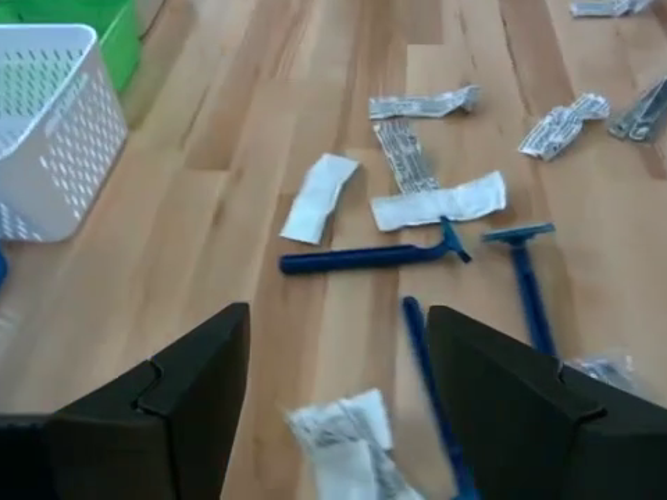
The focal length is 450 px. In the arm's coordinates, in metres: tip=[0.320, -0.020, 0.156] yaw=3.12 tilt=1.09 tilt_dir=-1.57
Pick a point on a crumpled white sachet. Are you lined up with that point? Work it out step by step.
Crumpled white sachet: pixel (338, 431)
Where the gripper would land if lowered vertically: (337, 485)
Gap right in the image ≈ 0.001 m
Gap up in the image ≈ 0.024 m
Image right, in the arm's axes = (cos(yaw), sin(yaw)) = (cos(3.12), sin(3.12)) = (-1.000, 0.022)
Image up, in the arm's axes = (-sin(yaw), cos(yaw)) = (-0.022, -1.000)
Move = gap right * image right + gap up * image up = 0.001 * (-1.000, 0.022) + 0.024 * (-0.022, -1.000) = (-0.002, -0.024) m
Goal = tip + move = (0.320, -0.020) + (-0.002, -0.024) = (0.318, -0.044) m
Distance to move = sqrt((-0.002)^2 + (-0.024)^2) = 0.024 m
Lined up (within 0.02 m)? 0.024 >= 0.02, so no
